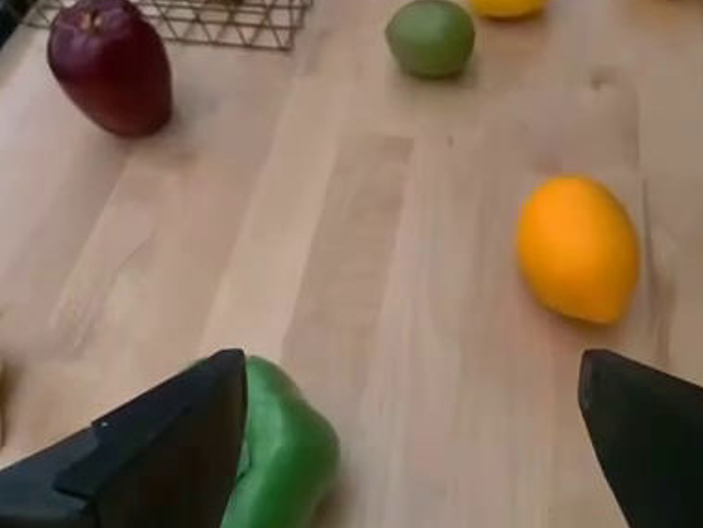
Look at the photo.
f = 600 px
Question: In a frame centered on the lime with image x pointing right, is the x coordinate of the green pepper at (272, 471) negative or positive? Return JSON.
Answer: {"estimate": "negative"}

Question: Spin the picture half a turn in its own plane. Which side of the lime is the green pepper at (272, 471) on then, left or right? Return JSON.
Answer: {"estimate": "right"}

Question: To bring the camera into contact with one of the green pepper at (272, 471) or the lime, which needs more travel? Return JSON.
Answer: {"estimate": "the lime"}

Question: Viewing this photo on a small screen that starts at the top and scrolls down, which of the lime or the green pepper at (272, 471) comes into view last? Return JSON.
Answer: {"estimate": "the green pepper"}

